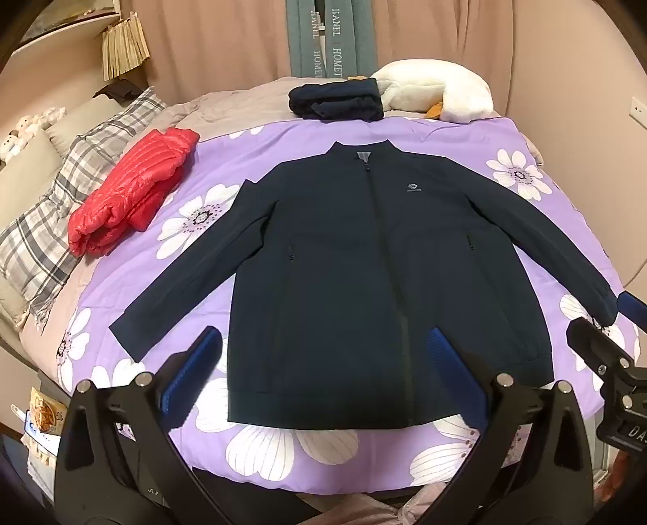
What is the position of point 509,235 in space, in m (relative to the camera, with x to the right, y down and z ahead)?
(0.385, -0.046, 0.413)

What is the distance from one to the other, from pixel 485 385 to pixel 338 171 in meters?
0.596

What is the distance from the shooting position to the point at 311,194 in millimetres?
548

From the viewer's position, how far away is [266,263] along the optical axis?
1.415 ft

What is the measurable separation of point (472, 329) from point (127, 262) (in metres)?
0.743

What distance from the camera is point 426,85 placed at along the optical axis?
2.165 ft

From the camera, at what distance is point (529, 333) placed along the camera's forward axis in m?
0.279

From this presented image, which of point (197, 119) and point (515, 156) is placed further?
point (197, 119)

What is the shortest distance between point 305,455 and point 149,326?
33.2 centimetres

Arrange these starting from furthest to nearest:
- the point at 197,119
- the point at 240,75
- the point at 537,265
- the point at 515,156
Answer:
the point at 240,75 > the point at 197,119 > the point at 515,156 > the point at 537,265

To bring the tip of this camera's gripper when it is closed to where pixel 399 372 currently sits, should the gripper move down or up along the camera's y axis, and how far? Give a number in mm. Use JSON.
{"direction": "down", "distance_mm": 113}

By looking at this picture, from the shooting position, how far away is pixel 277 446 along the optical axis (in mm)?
242

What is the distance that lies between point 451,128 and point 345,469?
922 mm

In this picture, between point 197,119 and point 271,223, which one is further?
point 197,119

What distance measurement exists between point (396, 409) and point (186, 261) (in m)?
0.448

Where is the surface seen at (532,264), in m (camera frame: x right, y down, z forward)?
(0.417, 0.014, 0.370)

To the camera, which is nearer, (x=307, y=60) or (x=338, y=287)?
(x=338, y=287)

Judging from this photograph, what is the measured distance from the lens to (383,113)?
0.705 metres

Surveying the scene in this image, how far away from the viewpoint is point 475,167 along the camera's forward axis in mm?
604

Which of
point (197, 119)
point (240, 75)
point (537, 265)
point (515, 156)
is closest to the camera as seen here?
point (537, 265)

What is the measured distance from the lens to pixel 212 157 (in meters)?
0.743

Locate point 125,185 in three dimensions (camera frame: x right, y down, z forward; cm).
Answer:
(-56.7, -20.5, 52.2)

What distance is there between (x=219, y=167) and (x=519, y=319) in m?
0.852

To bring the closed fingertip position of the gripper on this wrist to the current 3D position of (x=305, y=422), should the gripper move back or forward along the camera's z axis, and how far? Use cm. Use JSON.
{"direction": "forward", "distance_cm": 12.8}

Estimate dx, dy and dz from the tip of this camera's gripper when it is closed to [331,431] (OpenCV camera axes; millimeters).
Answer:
(9, 179, 122)

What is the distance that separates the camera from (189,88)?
3.750ft

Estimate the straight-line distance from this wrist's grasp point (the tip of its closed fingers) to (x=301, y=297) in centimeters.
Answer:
25.0
